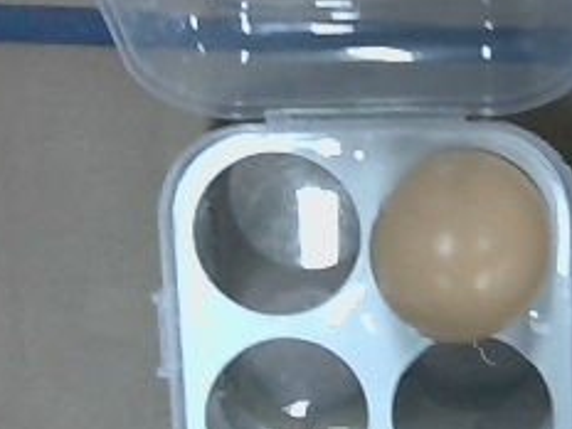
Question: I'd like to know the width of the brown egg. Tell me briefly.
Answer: To fit around the brown egg, the fingers should spread 44 millimetres.

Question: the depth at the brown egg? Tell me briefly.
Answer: The brown egg is at a depth of 251 millimetres.

